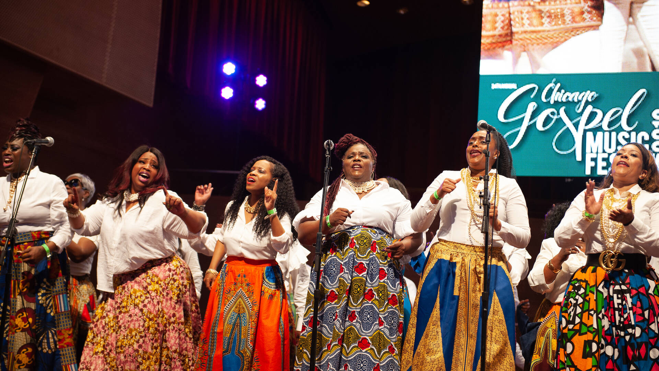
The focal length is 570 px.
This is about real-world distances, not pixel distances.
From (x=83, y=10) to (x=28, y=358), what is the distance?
3.93m

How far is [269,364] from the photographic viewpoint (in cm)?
377

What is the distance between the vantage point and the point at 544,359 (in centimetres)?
372

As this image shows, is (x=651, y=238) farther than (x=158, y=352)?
No

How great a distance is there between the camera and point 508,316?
3.38 m

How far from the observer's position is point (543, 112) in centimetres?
718

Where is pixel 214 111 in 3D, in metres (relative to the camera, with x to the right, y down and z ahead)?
(-2.06, -1.31, 10.26)

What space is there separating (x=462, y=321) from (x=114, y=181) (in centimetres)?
269

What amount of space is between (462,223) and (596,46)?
15.4 feet

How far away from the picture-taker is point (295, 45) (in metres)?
10.2

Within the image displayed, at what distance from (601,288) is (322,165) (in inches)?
317

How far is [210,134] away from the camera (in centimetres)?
1029

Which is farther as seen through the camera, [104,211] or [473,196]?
[104,211]

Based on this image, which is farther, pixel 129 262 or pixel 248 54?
pixel 248 54

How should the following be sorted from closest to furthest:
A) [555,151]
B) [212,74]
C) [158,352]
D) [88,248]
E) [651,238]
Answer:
[651,238]
[158,352]
[88,248]
[555,151]
[212,74]

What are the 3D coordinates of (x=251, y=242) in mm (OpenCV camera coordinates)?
(-541, 396, 3979)

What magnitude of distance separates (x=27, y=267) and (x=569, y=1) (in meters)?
6.79

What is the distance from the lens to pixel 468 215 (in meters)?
3.56

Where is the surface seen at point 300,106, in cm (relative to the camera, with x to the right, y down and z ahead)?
(-53, -145, 1050)

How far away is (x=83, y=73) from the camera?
635cm

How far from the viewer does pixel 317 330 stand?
3572 mm

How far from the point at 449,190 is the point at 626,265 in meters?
1.12

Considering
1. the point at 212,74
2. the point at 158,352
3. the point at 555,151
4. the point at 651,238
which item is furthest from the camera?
the point at 212,74
